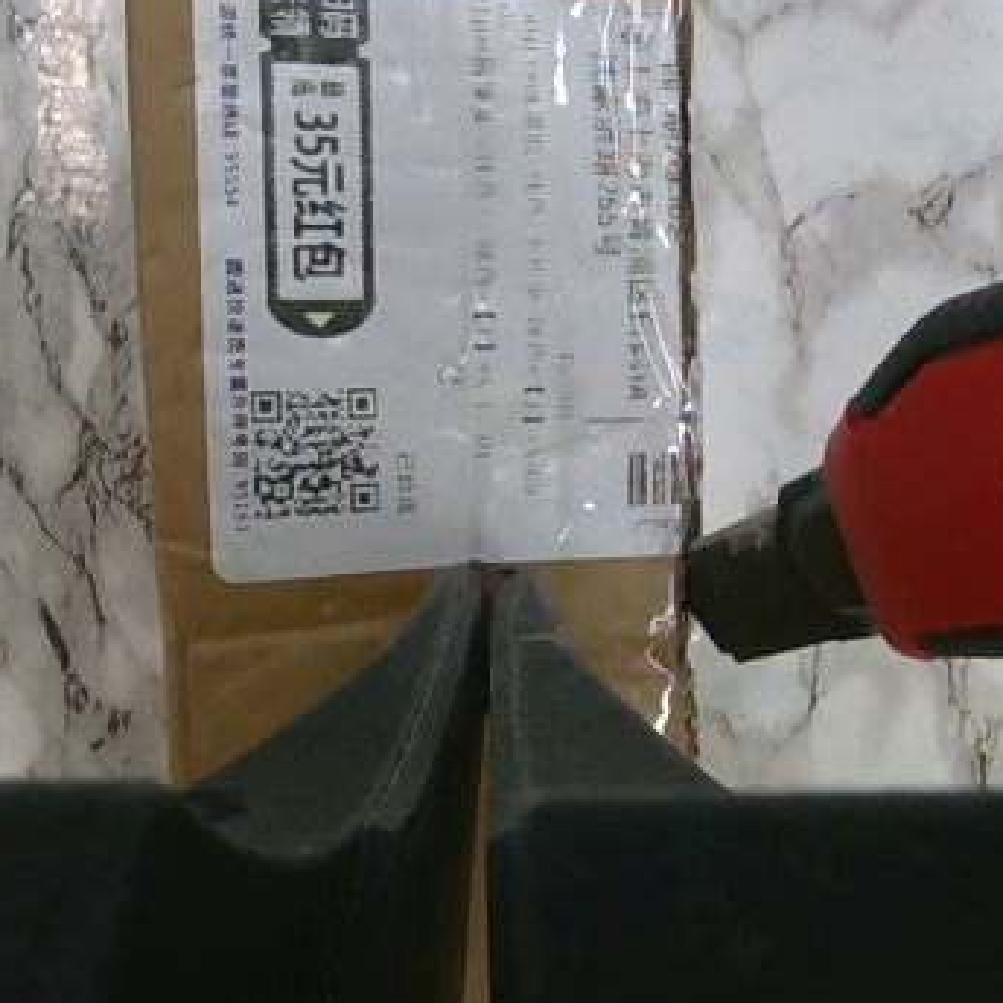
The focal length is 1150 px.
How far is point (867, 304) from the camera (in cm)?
25.0
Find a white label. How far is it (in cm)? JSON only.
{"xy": [441, 158], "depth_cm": 14.4}
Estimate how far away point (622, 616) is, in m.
0.156
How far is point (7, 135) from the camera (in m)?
0.194
